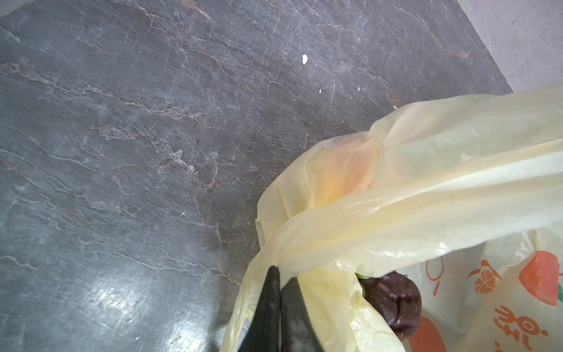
The camera is separated from the spot at pixel column 353, row 81 by 22.4cm.
Judging by eye, the spot at pixel column 151, row 97 is 14.6cm from the camera.
The camera sees the spot at pixel column 95, row 151 at a depth of 13.0cm.
From the spot at pixel column 412, row 88 to the spot at pixel column 353, row 81 it is 10.1cm.
The photo places the spot at pixel column 412, row 88 at a depth of 26.4cm.
The camera depth at the spot at pixel column 72, row 58 is 13.2cm.
The camera sees the spot at pixel column 79, row 89 at a depth of 13.1cm.
From where the picture was taken, the spot at pixel column 281, row 48 is about 19.4cm away.
